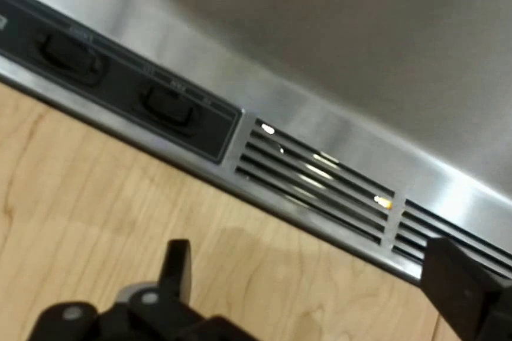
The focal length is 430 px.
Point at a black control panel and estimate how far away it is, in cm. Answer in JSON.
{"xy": [125, 77], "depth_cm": 19.6}
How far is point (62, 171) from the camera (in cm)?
18.5
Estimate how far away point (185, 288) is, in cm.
13.1
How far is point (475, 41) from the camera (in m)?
0.180
